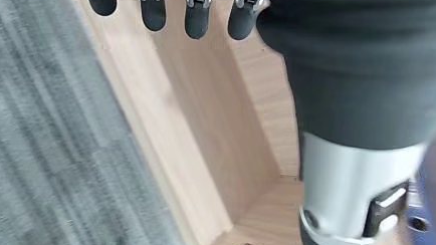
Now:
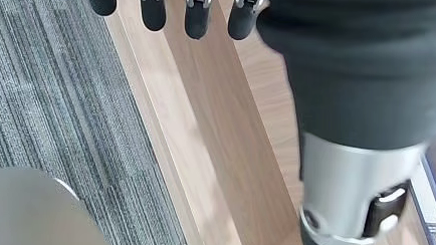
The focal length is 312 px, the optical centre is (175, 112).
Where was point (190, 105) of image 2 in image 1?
[162, 68]
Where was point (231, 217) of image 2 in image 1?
[211, 178]
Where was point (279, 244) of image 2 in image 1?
[260, 199]
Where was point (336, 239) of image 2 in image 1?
on the gripper
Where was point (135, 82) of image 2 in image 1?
[99, 47]
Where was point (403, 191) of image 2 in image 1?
on the gripper
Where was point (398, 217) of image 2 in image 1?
on the gripper
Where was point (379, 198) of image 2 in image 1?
on the gripper
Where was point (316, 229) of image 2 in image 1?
on the gripper
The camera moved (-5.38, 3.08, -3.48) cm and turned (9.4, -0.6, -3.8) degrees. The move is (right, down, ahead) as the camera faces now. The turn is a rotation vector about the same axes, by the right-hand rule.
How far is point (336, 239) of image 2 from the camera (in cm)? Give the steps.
Same point in image 1: it moves with the camera, so can't triangulate
Estimated depth ≈ 7.0 cm
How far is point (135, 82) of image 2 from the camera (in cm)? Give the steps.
Same point in image 1: (99, 47)
Lens distortion: small
Corrected for the turn = (99, 47) rotated by (-9.4, 0.6, 3.8) degrees = (107, 95)
Disparity in x = 107 − 135 = -28 px
Pixels from centre = 107 − 175 = -68 px
Depth = (focal length × move right − pixels from centre × move ahead) / disparity = (312 × (-5.38) − (-68) × (-3.48)) / (-28) = (-1678.56 − 236.64) / (-28) = -1915.2 / (-28) = 68.4 cm
